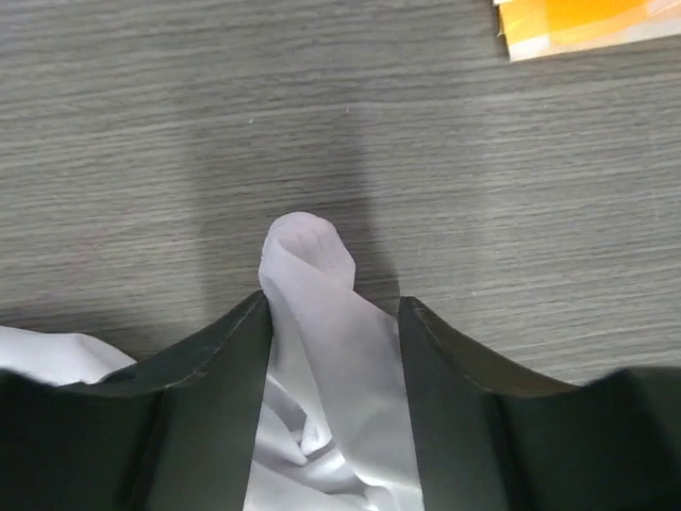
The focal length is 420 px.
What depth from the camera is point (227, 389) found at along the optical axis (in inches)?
3.46

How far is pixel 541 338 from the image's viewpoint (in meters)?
0.17

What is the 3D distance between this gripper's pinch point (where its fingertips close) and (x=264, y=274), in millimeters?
32

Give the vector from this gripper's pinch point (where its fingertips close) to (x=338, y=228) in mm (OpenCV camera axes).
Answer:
(2, -28, 3)

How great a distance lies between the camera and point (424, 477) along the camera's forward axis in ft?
0.33

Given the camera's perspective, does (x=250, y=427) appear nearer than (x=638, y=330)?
Yes

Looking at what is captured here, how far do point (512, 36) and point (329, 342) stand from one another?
0.374 ft

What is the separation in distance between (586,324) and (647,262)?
3.3 centimetres

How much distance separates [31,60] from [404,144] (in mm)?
128

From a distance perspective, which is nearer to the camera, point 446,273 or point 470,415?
point 470,415

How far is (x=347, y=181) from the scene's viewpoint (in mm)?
149

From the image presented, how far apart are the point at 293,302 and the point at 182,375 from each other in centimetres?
5.3

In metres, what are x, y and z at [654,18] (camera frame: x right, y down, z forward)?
(0.095, -0.071, 0.125)

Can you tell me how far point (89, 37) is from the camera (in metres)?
0.14

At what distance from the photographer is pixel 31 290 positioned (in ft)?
0.51

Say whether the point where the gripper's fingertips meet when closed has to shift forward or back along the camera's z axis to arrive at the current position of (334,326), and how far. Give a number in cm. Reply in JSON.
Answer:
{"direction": "back", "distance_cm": 2.2}

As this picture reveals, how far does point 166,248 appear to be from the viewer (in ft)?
0.50

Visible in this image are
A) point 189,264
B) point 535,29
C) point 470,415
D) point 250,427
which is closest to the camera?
point 470,415

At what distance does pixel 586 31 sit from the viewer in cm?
12.9

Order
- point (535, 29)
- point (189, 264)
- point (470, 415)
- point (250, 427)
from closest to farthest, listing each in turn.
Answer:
point (470, 415), point (250, 427), point (535, 29), point (189, 264)

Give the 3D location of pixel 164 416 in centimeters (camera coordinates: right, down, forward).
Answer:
(-2.5, 2.2, 5.7)

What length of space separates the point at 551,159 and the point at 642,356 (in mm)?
92

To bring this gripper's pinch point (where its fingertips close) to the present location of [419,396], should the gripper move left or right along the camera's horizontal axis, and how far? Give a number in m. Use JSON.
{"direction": "right", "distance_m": 0.022}

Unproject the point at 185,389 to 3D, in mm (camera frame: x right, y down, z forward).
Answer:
(-25, 21, 65)

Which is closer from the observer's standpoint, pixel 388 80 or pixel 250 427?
pixel 250 427

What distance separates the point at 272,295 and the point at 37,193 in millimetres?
94

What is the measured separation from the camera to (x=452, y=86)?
0.468 feet
